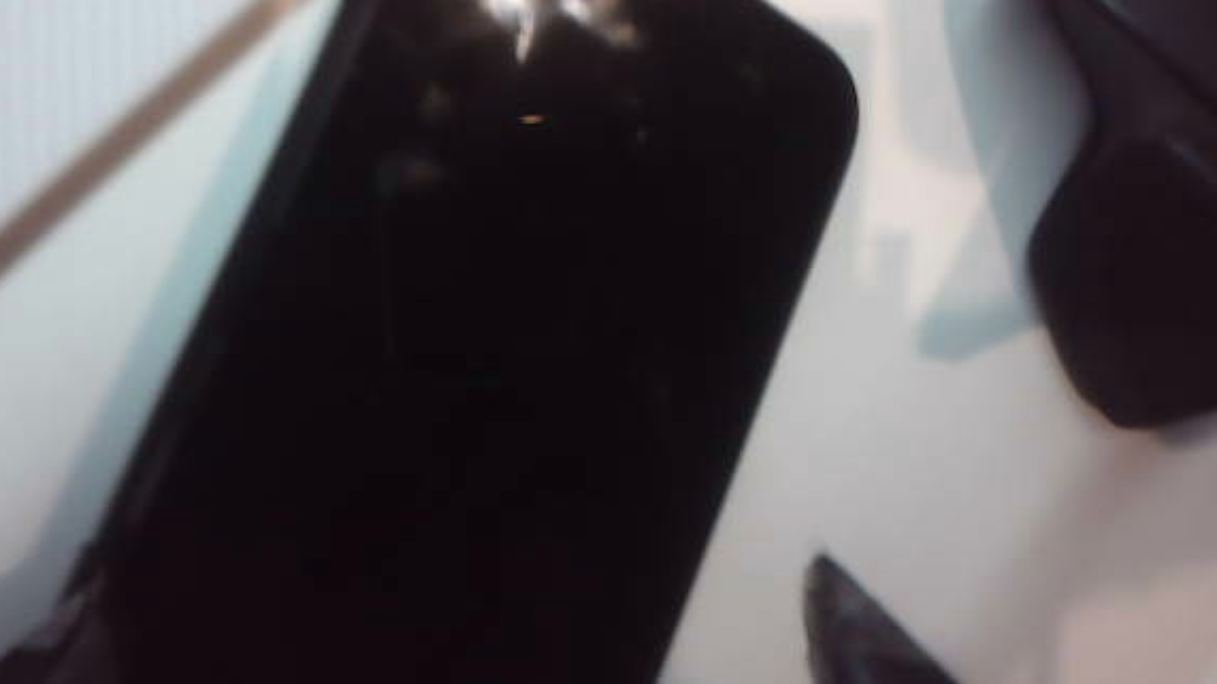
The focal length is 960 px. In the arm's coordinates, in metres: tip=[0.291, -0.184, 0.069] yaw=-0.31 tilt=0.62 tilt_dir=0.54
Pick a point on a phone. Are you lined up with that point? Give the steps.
Phone: at (495, 348)
Where the gripper would land if lowered straight down: (371, 500)
Gap right in the picture ≈ 0.017 m
Gap up in the picture ≈ 0.019 m
Picture right, in the arm's axes = (cos(yaw), sin(yaw)) = (cos(-0.31), sin(-0.31)) = (0.952, -0.305)
Picture up, in the arm's axes = (-sin(yaw), cos(yaw)) = (0.305, 0.952)
Move = gap right * picture right + gap up * picture up = 0.017 * (0.952, -0.305) + 0.019 * (0.305, 0.952) = (0.022, 0.013) m
Target = tip + move = (0.291, -0.184) + (0.022, 0.013) = (0.313, -0.171) m
Distance to move = sqrt(0.022^2 + 0.013^2) = 0.026 m
Lined up (within 0.02 m)? 0.026 >= 0.02, so no
